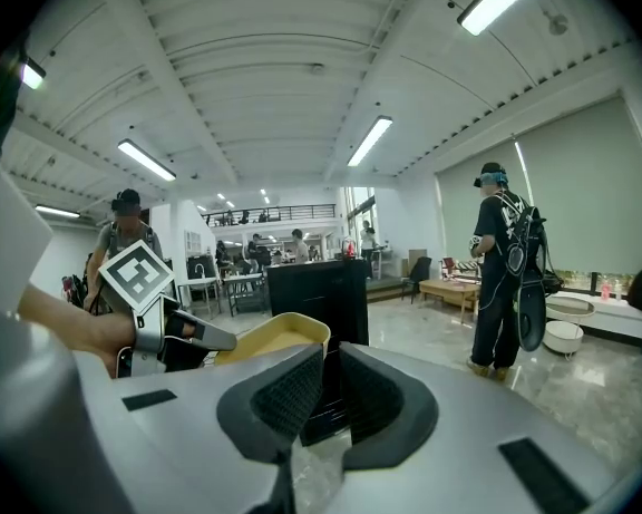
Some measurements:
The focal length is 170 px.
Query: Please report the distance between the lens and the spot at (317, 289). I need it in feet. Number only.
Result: 2.5
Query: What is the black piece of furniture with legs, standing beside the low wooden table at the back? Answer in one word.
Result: chair
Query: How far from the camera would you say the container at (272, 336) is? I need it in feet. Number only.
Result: 0.9
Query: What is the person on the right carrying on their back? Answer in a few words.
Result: a black backpack
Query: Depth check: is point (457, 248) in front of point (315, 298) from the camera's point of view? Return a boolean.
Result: False
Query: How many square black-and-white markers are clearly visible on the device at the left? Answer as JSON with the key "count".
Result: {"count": 1}
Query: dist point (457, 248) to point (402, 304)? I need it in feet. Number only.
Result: 5.0
